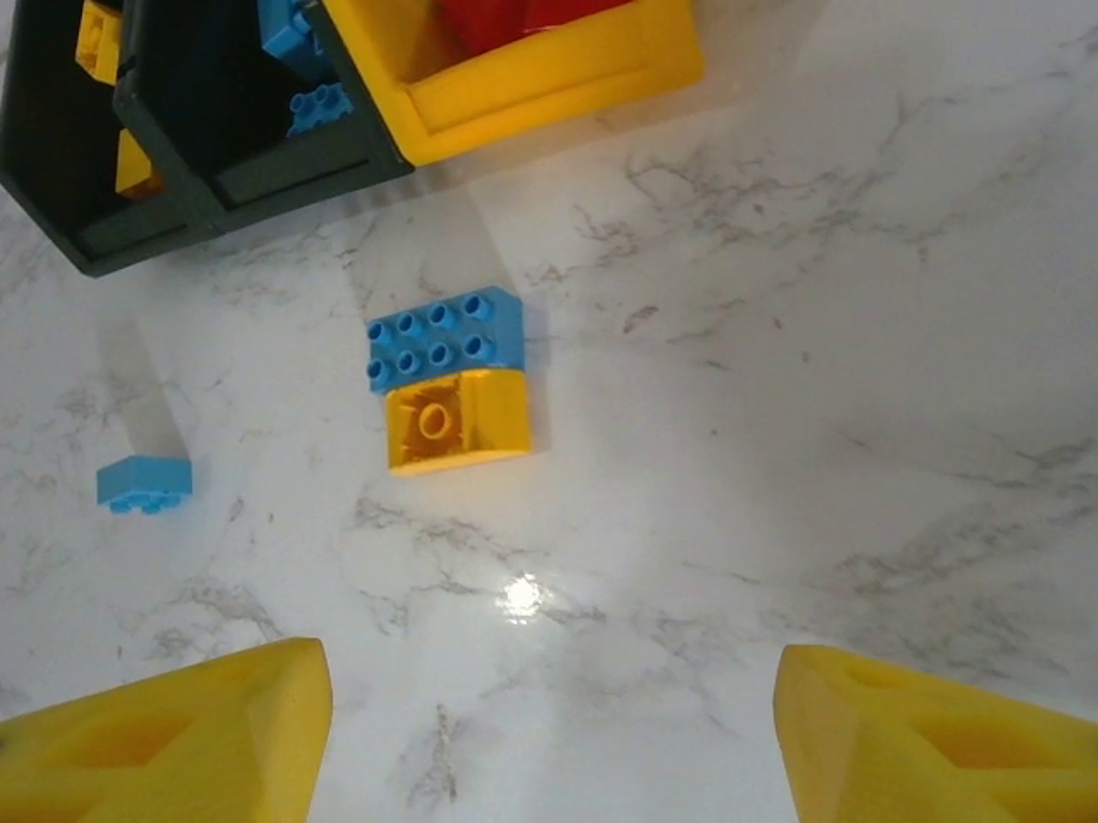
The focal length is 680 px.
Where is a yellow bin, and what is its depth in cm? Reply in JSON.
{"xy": [443, 102], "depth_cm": 25.0}
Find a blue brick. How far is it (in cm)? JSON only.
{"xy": [470, 330], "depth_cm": 25.6}
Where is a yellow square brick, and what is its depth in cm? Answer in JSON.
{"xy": [464, 419], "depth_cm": 24.6}
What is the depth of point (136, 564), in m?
0.369
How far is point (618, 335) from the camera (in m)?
0.247
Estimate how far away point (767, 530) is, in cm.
21.1
